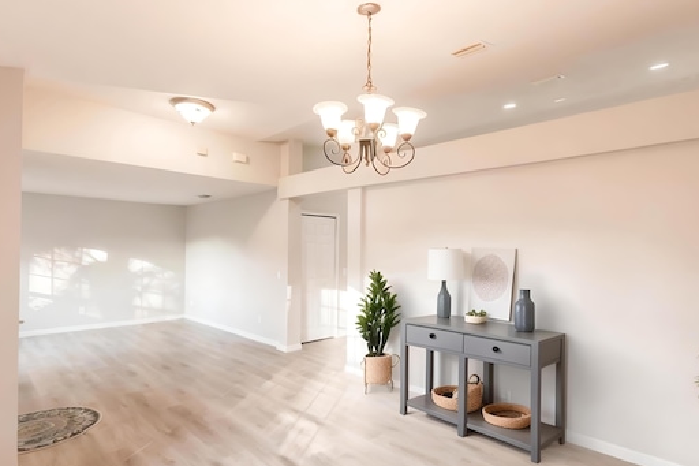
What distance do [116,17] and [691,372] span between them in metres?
4.10

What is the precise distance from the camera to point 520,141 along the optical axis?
3.49m

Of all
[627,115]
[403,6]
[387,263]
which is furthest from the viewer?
[387,263]

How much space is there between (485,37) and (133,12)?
6.94ft

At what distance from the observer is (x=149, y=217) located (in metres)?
8.73

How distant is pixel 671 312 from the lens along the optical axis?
8.81 ft

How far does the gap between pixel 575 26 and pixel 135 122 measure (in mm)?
4429

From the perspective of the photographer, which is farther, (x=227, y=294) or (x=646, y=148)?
(x=227, y=294)

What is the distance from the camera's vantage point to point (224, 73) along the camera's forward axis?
3337mm

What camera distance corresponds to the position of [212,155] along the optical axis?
5.64 metres

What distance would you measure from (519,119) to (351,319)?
3.04 metres

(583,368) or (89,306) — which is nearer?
(583,368)

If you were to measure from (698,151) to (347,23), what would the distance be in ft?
7.90

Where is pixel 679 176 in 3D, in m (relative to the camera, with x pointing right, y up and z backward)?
(2.22, 0.38, -2.71)

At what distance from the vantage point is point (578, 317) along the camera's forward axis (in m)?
3.16

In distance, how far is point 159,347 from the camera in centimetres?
657

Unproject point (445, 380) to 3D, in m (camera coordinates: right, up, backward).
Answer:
(0.96, -1.47, -4.09)

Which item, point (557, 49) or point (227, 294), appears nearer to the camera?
point (557, 49)

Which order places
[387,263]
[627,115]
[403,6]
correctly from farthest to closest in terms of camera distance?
1. [387,263]
2. [627,115]
3. [403,6]

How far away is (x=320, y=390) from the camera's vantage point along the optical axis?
14.8 feet

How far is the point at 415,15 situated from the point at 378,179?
232 centimetres

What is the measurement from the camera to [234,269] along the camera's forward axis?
24.9ft

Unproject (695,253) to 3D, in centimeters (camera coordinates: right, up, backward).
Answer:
(228, -13, -261)
